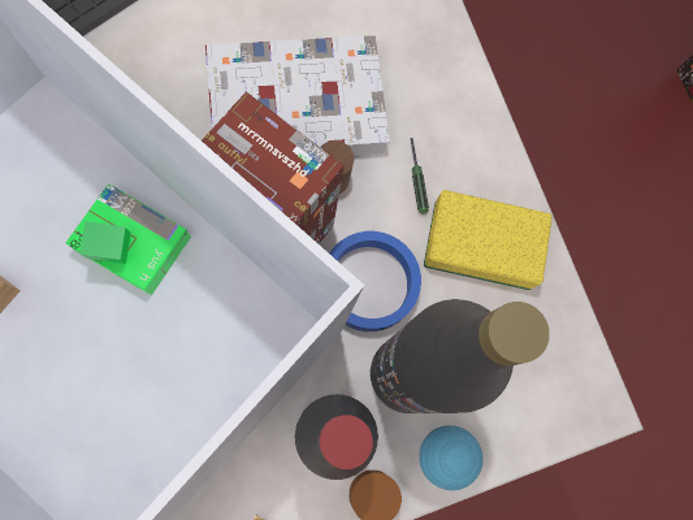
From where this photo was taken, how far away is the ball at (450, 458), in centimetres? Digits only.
51.1

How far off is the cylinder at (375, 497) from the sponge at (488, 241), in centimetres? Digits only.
26.0

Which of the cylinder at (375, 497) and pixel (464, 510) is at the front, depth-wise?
cylinder at (375, 497)

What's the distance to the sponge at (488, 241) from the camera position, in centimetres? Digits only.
58.8

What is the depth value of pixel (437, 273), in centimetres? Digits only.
60.9

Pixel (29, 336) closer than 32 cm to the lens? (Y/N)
N

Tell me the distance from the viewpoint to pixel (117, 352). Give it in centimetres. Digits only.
56.4

